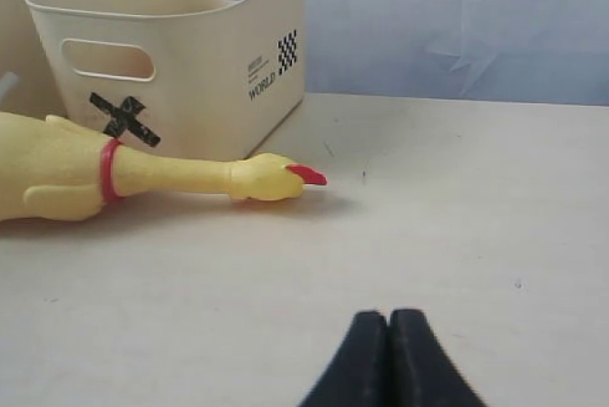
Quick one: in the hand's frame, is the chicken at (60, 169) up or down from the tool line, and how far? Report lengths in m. 0.071 m down.
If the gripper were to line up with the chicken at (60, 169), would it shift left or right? Left.
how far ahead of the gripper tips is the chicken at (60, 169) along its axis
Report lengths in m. 0.329 m.
